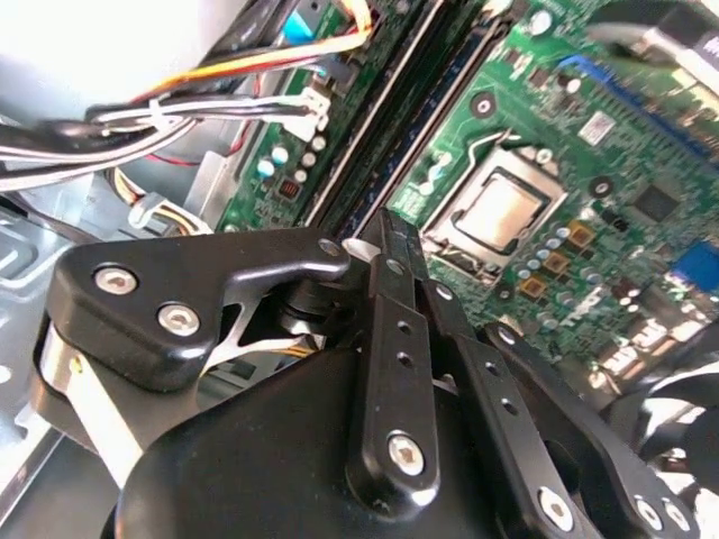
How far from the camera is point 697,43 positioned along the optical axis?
0.411 ft

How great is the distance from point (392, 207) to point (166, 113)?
11.6 centimetres

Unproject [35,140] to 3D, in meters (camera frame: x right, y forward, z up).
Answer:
(-0.100, 0.136, 0.039)

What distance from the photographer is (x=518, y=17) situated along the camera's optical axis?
0.548 ft

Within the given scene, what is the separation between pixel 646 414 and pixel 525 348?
0.142m

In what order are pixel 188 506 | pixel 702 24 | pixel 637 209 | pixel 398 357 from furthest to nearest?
pixel 637 209 > pixel 702 24 > pixel 398 357 > pixel 188 506

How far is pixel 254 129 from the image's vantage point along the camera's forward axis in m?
0.214

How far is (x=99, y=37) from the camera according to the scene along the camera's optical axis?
0.200 metres

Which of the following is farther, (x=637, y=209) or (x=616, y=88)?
(x=637, y=209)

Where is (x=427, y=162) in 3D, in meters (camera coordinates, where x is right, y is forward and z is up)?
(0.034, 0.216, 0.050)

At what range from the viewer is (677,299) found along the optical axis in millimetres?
249

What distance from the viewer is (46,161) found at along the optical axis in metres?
0.142

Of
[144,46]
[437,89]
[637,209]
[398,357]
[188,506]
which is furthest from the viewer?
[637,209]

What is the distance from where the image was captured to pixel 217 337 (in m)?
0.076

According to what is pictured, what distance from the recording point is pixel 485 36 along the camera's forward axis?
169mm

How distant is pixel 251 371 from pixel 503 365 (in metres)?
0.231

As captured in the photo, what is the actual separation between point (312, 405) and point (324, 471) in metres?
0.012

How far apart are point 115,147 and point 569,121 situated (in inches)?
7.53

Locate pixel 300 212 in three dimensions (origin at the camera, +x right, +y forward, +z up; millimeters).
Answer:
(-29, 225, 27)

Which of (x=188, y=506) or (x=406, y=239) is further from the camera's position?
(x=406, y=239)

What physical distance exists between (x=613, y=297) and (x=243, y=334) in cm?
22.7

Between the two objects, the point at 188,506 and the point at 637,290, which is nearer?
the point at 188,506

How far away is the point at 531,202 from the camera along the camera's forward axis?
0.220 metres
